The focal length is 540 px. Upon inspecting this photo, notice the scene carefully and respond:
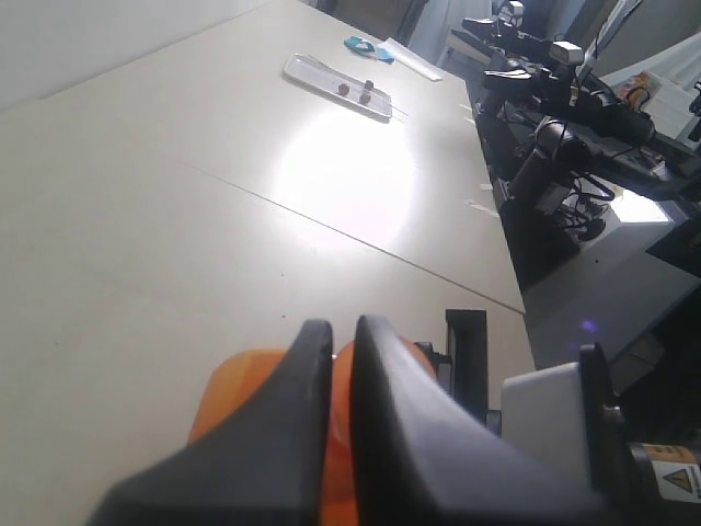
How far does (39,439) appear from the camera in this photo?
1.277ft

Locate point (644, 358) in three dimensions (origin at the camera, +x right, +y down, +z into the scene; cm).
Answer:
(101.5, 40.9, 186.5)

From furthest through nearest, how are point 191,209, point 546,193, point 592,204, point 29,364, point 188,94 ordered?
point 592,204 → point 546,193 → point 188,94 → point 191,209 → point 29,364

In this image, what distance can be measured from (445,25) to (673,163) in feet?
6.740

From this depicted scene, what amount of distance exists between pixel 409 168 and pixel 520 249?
509mm

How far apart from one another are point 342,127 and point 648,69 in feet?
9.357

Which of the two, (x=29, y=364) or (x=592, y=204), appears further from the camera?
(x=592, y=204)

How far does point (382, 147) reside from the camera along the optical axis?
1.169 m

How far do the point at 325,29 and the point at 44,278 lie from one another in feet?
5.175

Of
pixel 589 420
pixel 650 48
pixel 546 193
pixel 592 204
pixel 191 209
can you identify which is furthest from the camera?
pixel 650 48

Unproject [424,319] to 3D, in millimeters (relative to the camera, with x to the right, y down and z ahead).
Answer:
(101, 106, 711)

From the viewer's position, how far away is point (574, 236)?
140.0 cm

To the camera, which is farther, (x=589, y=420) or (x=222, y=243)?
(x=222, y=243)

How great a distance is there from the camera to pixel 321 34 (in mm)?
1786

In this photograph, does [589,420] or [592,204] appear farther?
[592,204]

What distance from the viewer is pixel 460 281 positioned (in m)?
0.836

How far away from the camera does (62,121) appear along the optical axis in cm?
73.0

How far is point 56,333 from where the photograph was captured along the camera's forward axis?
0.464 meters

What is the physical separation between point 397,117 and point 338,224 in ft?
2.148

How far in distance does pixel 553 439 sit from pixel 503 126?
64.13 inches

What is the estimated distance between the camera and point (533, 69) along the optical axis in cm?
101.9

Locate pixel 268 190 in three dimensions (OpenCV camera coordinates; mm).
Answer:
(-119, -74, 813)

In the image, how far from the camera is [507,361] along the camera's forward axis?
71.5 centimetres
